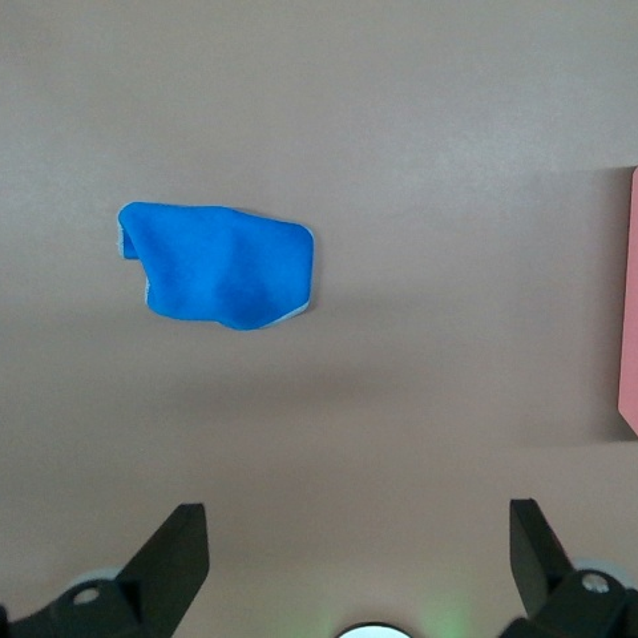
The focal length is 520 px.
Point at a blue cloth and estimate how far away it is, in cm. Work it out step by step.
Location: (227, 266)
Endpoints: (141, 262), (312, 273)
Size in pixels = sqrt((312 - 141)^2 + (273 - 262)^2) = 171 px
Physical size: about 19.3 cm
Depth = focal length * physical size / size in pixels = 520 * 19.3 / 171 = 58.7 cm
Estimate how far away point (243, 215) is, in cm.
58.7
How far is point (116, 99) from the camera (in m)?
0.582
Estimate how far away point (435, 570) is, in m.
0.687
